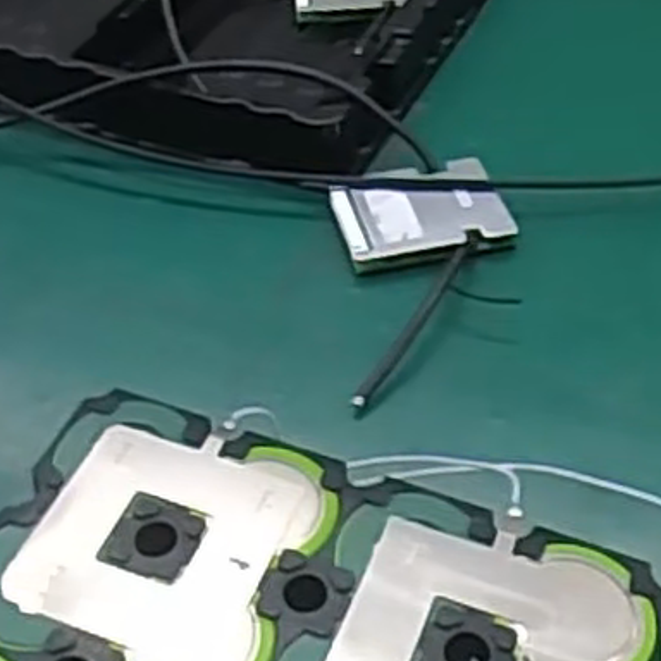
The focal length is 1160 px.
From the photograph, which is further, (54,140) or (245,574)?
(54,140)

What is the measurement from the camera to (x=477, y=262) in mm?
547

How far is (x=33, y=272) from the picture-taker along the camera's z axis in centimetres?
55.2

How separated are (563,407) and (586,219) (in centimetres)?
11.4

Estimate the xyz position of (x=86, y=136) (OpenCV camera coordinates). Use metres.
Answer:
(-0.133, -0.106, 0.630)

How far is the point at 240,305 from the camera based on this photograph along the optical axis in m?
0.54

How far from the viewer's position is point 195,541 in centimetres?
25.0

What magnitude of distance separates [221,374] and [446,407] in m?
0.10

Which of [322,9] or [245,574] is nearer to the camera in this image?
[245,574]

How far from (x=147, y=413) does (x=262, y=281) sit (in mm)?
276

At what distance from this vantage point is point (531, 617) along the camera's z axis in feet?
0.79

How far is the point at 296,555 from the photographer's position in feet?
0.81

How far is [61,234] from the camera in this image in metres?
0.57

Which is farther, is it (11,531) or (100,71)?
(100,71)

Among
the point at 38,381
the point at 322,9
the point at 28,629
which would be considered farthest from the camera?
the point at 322,9

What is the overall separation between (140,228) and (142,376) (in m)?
0.10

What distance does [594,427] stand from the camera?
0.48 m

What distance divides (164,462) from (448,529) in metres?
0.07

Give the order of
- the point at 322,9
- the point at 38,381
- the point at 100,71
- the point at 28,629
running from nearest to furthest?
the point at 28,629, the point at 38,381, the point at 100,71, the point at 322,9

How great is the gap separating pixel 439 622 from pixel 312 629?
2.6 centimetres

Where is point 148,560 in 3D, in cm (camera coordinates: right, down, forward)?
(-3.8, 4.8, 24.7)

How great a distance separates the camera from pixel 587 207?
0.56 m

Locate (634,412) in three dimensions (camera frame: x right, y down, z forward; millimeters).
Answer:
(124, 33, 481)
